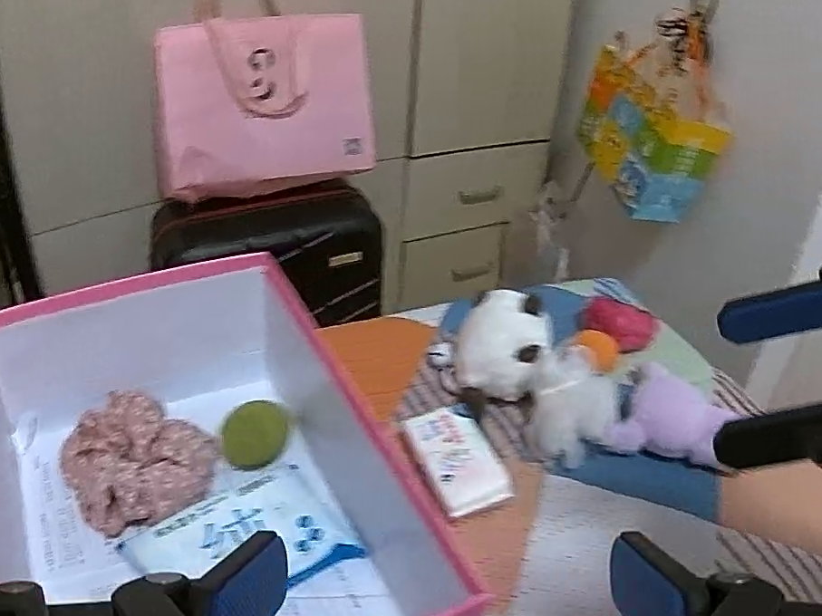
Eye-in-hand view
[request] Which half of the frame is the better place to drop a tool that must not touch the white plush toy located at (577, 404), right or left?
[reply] left
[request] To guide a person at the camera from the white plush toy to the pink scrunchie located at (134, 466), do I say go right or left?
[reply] left
